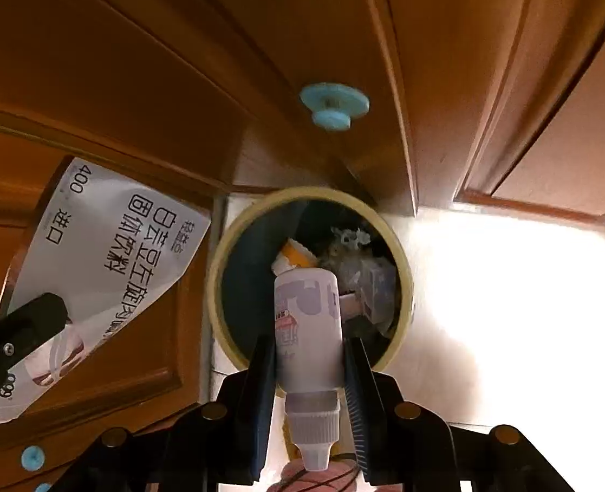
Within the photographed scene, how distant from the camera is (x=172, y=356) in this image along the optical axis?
0.539 metres

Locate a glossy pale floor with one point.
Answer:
(537, 329)

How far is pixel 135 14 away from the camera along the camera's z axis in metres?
0.097

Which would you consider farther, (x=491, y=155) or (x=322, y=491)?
(x=322, y=491)

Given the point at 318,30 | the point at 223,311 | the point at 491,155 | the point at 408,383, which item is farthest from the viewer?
the point at 408,383

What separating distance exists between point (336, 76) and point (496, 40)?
0.075 meters

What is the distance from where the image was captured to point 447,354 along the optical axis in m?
0.504

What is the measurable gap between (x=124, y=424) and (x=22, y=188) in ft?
1.178

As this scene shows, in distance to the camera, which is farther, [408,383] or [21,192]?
[408,383]

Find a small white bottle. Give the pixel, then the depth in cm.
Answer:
[306, 324], 11.7 cm

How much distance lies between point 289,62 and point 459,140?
14.2 cm

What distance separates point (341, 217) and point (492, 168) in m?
0.218

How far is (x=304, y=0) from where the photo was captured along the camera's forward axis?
3.61 inches

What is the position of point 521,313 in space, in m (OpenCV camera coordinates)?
(0.361, 0.106, 0.465)

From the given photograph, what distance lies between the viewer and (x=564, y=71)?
104 millimetres

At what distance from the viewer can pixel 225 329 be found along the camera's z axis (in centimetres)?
39.1

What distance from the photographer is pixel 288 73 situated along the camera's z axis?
0.486ft

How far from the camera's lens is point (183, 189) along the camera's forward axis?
0.521m

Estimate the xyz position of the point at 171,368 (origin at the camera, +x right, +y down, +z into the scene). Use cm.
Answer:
(-23.0, 21.2, 53.4)

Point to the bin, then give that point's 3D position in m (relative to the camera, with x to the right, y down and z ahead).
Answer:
(218, 296), at (-0.099, 0.058, 0.384)
